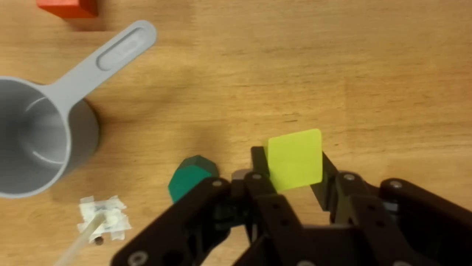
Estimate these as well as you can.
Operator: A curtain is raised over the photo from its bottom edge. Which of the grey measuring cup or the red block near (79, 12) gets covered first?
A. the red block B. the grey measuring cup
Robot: B
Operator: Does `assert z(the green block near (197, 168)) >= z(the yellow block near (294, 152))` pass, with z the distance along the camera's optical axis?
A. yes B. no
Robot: A
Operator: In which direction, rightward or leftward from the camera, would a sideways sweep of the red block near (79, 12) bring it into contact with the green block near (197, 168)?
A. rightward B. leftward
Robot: A
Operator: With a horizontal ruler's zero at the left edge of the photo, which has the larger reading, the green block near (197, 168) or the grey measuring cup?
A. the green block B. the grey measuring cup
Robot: A
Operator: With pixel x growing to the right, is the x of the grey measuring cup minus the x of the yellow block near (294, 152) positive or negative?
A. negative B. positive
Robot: A
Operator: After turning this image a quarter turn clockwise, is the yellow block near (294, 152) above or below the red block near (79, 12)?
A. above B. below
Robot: B
